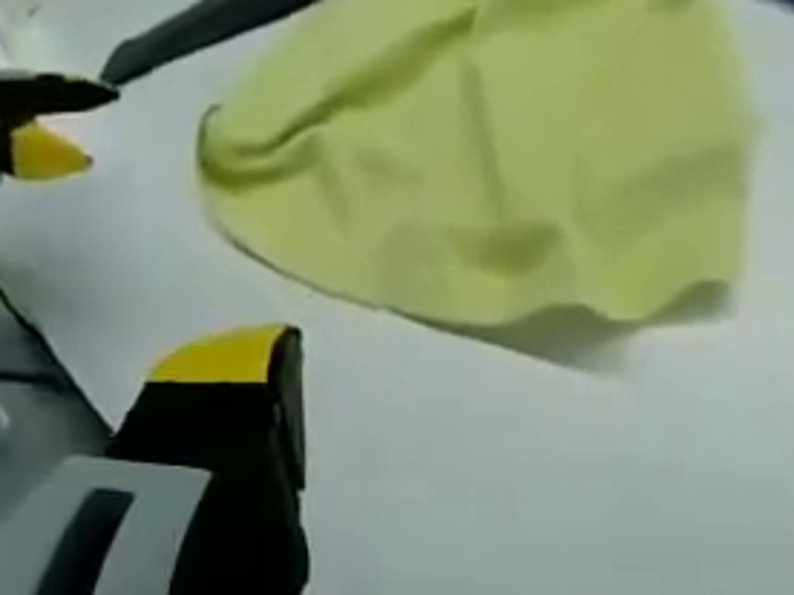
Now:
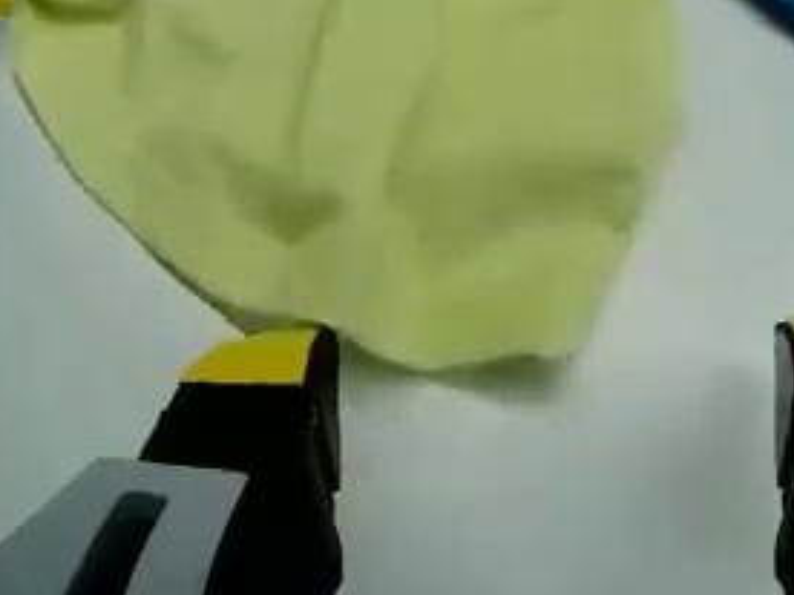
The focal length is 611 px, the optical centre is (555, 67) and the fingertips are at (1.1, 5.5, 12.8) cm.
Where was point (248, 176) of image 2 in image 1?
[471, 243]
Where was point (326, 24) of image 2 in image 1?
[483, 122]
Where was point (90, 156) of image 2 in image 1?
[331, 271]
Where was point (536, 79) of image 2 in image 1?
[646, 111]
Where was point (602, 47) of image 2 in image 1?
[684, 72]
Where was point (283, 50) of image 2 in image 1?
[456, 151]
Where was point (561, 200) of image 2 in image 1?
[694, 189]
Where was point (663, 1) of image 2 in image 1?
[715, 22]
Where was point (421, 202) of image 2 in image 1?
[598, 220]
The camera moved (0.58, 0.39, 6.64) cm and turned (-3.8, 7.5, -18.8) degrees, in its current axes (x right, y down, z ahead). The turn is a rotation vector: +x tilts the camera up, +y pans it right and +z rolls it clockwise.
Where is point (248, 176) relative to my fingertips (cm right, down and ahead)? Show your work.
Match in image 1: (471, 243)
Lens distortion: too large to triangulate
Depth by eye ≈ 14.5 cm
Right of the camera ≈ -8.1 cm
Down from the camera ≈ 2.9 cm
Offset = (right, down, depth) − fingertips = (-8.1, 2.9, 14.5) − (1.1, 5.5, 12.8) = (-9.2, -2.6, 1.7) cm
Between the fingers? no
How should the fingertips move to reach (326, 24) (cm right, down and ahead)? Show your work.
Match in image 1: (483, 122)
Lens distortion: too large to triangulate
Depth by eye ≈ 18.0 cm
Right of the camera ≈ -7.1 cm
Down from the camera ≈ -1.4 cm
Offset = (right, down, depth) − fingertips = (-7.1, -1.4, 18.0) − (1.1, 5.5, 12.8) = (-8.2, -6.9, 5.2) cm
Between the fingers? no
